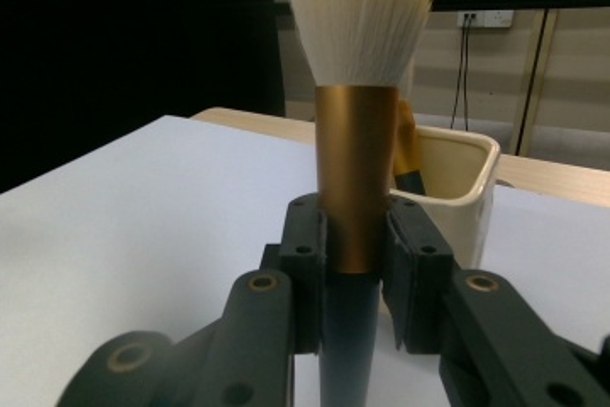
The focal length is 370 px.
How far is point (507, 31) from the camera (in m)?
1.21
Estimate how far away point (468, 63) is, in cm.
132.6
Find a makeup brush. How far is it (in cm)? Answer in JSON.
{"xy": [358, 33], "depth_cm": 7.5}
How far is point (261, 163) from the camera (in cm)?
46.3
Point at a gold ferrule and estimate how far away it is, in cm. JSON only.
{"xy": [356, 114], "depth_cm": 7.9}
